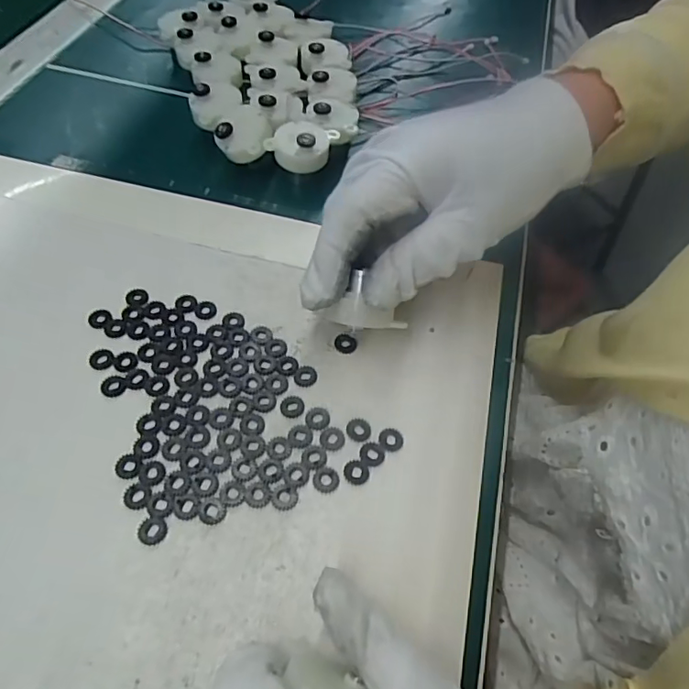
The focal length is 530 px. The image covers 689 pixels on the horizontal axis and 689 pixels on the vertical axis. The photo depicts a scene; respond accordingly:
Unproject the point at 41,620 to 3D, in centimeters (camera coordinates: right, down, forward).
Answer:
(-10.6, 9.7, 18.7)

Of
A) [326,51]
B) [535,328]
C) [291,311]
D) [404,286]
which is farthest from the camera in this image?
[535,328]

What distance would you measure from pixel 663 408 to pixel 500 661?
0.18 m

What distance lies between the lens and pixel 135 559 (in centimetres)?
20.0

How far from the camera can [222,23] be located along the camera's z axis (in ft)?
1.20

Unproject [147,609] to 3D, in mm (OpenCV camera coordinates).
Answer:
(-70, 95, 190)

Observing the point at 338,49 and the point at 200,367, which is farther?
the point at 338,49

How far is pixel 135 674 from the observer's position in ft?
0.59

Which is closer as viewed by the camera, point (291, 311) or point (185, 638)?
point (185, 638)

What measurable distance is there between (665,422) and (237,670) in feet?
0.58

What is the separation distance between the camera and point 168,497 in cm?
21.2

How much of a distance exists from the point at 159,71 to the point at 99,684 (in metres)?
0.37

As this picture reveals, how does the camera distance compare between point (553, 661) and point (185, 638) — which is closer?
point (185, 638)

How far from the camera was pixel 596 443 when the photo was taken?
0.795 ft

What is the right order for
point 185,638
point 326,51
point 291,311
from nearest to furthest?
point 185,638
point 291,311
point 326,51

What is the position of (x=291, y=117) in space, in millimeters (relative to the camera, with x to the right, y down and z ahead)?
(-32, -136, 320)

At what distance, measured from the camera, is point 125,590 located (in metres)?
0.19

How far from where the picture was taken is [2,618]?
0.19m

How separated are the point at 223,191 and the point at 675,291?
240 millimetres

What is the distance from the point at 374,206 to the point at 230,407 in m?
0.11

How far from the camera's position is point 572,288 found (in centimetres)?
100.0

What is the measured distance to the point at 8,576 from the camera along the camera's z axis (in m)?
0.20

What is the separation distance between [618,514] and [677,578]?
33mm
